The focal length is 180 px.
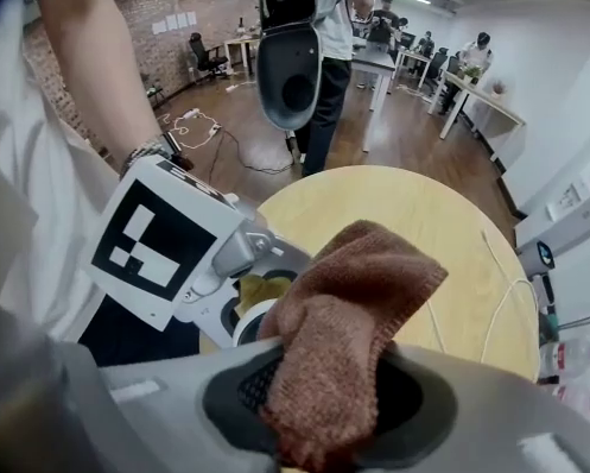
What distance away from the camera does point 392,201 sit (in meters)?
0.30

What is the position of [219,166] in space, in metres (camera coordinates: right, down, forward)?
(-0.725, -0.650, 1.637)

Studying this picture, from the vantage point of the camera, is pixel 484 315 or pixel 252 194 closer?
pixel 484 315

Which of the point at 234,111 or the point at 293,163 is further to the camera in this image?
the point at 234,111

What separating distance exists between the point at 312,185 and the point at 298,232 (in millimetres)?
101

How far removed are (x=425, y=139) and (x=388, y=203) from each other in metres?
2.35

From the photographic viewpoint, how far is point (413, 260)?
2.78 inches

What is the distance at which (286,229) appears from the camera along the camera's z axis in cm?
29.0

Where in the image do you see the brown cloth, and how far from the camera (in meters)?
(343, 327), 0.065 meters

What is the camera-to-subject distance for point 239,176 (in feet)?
5.07

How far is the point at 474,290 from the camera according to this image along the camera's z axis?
0.20 metres

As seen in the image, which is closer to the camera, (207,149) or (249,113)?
(207,149)

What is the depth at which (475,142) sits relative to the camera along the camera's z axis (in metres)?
1.82

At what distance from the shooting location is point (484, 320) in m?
0.17

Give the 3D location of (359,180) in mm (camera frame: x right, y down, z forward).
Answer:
(121, -111, 326)

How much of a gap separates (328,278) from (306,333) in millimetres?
28

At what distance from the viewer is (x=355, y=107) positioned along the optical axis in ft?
6.99

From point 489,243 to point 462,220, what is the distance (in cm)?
7.9
